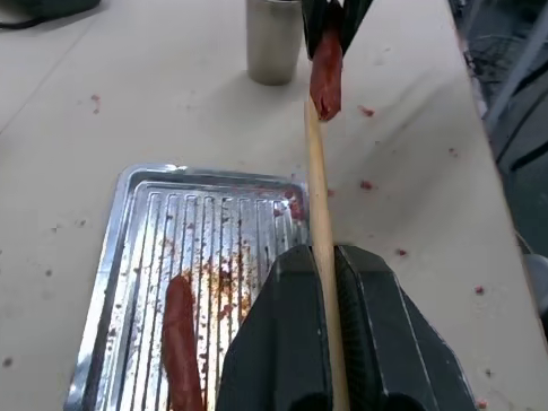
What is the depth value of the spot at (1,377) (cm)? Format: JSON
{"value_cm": 22.3}
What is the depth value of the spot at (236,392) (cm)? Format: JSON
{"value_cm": 6.0}
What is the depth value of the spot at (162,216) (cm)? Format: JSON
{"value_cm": 29.6}
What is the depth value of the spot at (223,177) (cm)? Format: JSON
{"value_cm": 32.1}
